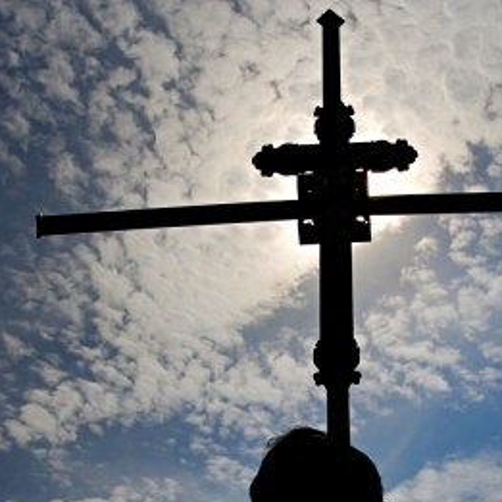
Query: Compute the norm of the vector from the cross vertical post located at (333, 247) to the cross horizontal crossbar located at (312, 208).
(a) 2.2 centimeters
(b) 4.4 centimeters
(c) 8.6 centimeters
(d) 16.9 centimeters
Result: c
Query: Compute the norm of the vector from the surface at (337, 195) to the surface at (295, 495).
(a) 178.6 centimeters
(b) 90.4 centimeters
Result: b
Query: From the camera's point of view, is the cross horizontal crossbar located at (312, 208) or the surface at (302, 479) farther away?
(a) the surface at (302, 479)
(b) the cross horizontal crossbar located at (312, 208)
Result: b
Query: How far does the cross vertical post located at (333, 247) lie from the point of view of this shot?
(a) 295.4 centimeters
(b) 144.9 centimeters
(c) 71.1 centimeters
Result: b
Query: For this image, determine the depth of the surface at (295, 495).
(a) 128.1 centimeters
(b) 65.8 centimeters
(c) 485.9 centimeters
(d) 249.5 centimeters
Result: b
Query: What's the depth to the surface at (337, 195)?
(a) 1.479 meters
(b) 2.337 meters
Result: a
